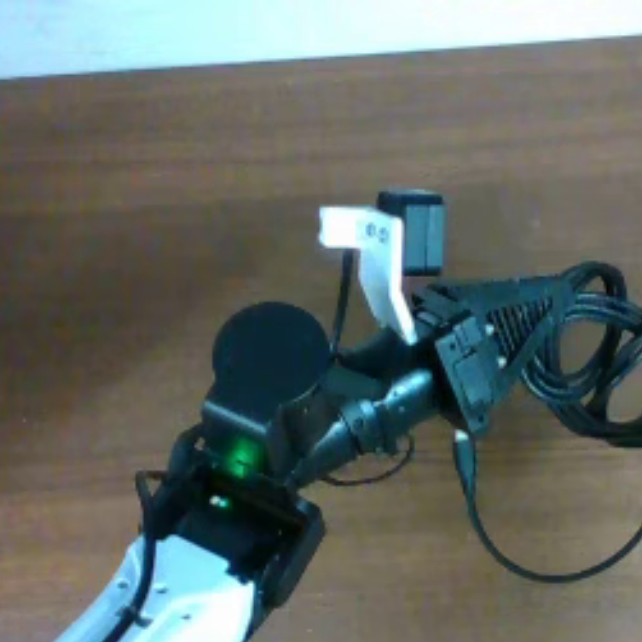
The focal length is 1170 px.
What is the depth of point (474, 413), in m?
0.618
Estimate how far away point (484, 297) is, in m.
0.633
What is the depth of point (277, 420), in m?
0.542
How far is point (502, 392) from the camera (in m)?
0.652
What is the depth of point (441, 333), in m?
0.600
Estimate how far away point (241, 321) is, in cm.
55.5
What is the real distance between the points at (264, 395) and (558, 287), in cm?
20.6
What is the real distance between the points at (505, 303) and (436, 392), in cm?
6.4
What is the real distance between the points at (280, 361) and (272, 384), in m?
0.012
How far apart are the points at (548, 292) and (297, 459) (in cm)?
17.2
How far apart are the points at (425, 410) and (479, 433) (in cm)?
3.4
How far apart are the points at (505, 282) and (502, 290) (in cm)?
1.8
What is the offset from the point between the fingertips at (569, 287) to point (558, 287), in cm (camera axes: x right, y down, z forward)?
-0.7, 0.1, -0.9
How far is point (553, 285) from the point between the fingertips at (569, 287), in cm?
1.5
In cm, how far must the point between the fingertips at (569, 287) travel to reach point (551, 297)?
1.6
